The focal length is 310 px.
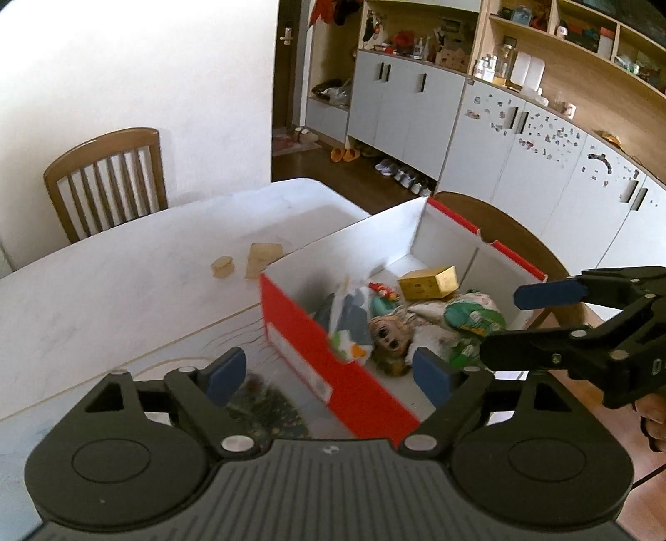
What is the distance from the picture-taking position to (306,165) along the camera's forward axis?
2430mm

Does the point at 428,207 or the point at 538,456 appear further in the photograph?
the point at 428,207

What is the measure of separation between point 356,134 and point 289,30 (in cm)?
128.6

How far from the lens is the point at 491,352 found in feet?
0.434

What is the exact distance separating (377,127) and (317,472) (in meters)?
2.537

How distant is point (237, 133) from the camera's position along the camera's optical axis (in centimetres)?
118.6

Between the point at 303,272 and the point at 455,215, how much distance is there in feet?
0.753

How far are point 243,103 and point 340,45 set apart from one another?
2036mm

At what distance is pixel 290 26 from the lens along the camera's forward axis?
2.224m

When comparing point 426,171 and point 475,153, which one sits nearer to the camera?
point 475,153

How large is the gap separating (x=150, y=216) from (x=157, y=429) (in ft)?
1.813

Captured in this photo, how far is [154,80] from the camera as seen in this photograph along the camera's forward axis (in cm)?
81.1

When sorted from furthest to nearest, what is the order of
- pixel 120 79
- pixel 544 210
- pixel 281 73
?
pixel 281 73, pixel 544 210, pixel 120 79

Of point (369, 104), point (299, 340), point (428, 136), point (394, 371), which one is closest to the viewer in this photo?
point (299, 340)

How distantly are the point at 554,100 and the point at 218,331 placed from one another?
218.5 centimetres

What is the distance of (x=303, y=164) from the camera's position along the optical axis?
8.006 ft

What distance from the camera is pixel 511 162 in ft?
5.084

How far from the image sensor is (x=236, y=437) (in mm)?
62

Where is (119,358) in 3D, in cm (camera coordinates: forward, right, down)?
(30.6, -25.6, 9.7)

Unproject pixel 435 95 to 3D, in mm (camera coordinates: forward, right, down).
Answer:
(1739, 692, -1215)

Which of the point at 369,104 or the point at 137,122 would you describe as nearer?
the point at 137,122

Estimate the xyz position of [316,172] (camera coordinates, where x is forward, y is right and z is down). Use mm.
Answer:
(2358, -114, -826)

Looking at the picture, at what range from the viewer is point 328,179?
7.517 feet
